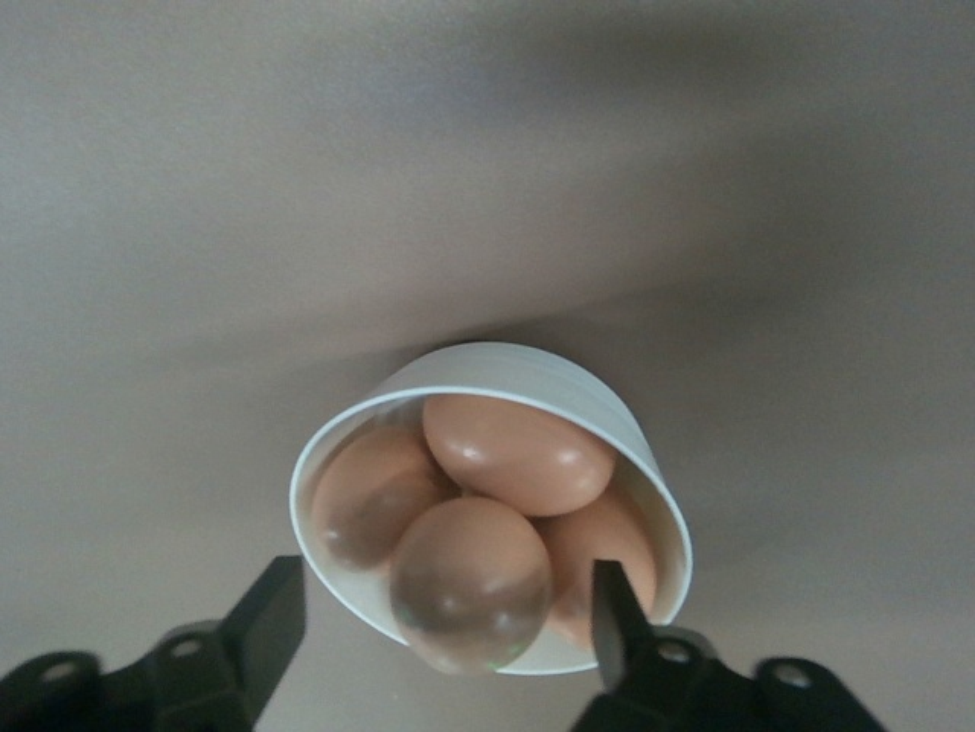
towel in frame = false
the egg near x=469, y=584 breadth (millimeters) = 43
